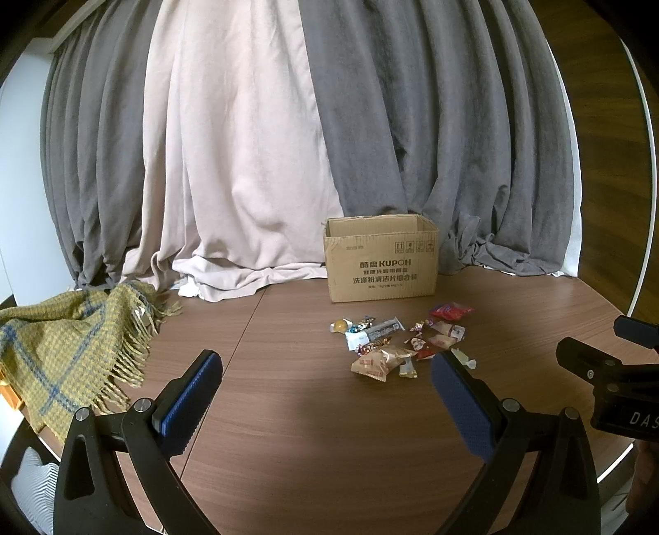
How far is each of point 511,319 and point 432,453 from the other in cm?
33.1

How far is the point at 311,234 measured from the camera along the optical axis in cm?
60.2

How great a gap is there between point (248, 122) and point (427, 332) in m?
0.575

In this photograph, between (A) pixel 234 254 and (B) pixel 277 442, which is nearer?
(B) pixel 277 442

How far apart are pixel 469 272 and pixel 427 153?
1.076ft

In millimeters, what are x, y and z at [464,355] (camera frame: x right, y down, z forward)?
(213, 118, 339)

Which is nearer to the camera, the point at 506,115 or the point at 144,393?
the point at 144,393

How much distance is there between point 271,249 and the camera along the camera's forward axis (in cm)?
66.5

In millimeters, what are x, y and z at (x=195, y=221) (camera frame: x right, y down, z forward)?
(-302, -133, 519)

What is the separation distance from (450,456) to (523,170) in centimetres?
61.1

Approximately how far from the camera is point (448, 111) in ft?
1.327

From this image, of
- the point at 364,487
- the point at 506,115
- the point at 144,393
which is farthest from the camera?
the point at 506,115

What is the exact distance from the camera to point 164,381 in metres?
0.354

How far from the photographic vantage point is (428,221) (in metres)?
0.526

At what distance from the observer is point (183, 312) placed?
56.9 cm

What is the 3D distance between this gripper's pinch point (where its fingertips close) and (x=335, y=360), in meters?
0.274

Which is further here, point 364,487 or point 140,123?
point 140,123

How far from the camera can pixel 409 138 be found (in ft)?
1.564

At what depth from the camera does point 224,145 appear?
49.1cm

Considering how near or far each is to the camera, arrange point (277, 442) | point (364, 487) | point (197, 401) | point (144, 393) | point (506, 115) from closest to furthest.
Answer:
point (197, 401)
point (364, 487)
point (277, 442)
point (144, 393)
point (506, 115)

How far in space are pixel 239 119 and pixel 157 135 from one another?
0.212 meters

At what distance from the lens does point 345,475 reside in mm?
214

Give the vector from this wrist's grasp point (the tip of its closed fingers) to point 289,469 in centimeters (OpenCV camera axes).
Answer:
(-4.2, 17.9, 9.5)

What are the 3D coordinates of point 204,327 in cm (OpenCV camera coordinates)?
(-26.8, 10.5, 50.1)

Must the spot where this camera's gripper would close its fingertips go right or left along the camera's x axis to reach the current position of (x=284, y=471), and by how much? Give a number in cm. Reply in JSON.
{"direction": "left", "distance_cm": 4.8}

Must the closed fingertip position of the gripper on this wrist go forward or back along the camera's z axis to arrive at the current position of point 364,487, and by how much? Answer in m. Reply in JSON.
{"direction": "forward", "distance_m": 0.068}

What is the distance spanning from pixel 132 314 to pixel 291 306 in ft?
1.313
